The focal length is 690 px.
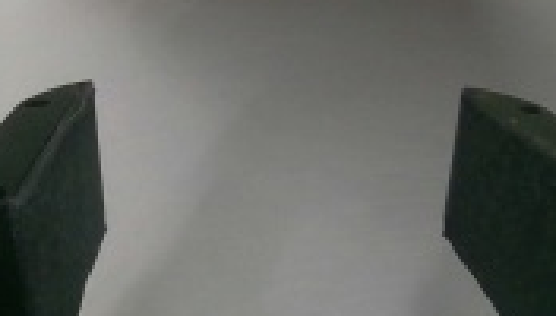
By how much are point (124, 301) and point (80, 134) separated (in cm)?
5.2

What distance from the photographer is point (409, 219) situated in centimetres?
16.3

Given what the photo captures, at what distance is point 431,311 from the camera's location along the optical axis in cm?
15.1

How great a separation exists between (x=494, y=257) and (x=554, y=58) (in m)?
0.118

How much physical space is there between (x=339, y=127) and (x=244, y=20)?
0.134 feet

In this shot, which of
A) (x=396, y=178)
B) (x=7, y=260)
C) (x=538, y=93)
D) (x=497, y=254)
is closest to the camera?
(x=7, y=260)

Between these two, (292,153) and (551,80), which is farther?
(551,80)

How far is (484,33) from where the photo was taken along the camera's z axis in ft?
0.660

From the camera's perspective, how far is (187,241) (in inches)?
5.86

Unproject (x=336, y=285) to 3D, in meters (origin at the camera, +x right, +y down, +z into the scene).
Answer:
(0.012, 0.028, 0.150)

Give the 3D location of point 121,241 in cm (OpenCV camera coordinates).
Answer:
(-3.4, 1.8, 14.6)

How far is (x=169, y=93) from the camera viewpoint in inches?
6.64

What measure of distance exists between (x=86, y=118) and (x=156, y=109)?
2.51 inches

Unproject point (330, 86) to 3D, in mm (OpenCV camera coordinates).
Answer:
(13, -18, 180)

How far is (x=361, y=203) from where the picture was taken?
162 mm

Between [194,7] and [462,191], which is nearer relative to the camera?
[462,191]

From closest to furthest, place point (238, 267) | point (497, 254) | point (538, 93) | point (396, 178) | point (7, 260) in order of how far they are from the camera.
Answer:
point (7, 260), point (497, 254), point (238, 267), point (396, 178), point (538, 93)

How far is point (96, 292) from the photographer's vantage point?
0.139 metres

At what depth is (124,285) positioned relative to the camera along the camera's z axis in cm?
14.0

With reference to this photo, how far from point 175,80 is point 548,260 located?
0.108 m

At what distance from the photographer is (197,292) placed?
0.143 meters

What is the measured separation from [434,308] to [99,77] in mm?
95

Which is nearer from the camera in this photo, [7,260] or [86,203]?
[7,260]
